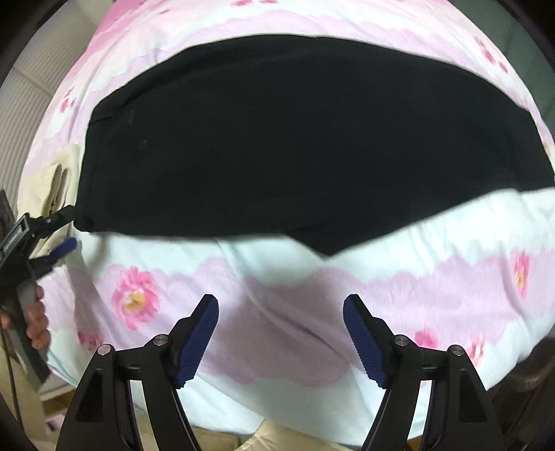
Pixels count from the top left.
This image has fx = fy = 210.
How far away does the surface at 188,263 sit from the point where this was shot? 19.9 cm
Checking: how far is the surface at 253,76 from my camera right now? 18.8 cm
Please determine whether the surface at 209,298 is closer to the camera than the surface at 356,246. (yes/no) yes
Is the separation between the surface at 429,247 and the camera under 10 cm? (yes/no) no
